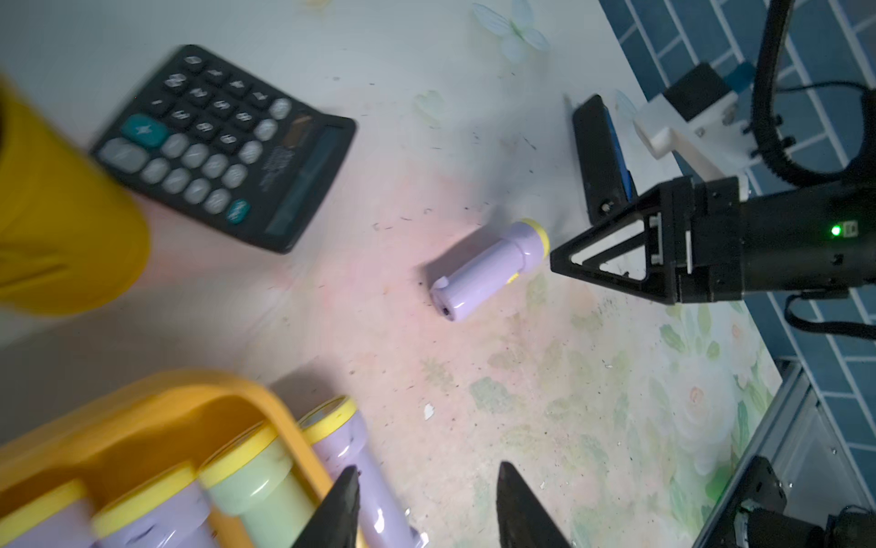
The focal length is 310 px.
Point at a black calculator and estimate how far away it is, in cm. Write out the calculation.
Pixel: (217, 145)
Edge pixels: (188, 215), (254, 77)
Apparent span = √((254 - 188)² + (215 - 77)²) = 153 px
True span ≈ 11.5 cm
Distance = focal length × true span / apparent span = 310 × 11.5 / 153 = 23.3 cm
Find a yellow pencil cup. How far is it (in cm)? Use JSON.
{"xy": [74, 231], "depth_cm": 14.4}
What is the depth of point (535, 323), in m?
0.32
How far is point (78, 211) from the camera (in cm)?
14.4
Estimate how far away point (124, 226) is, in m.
0.18
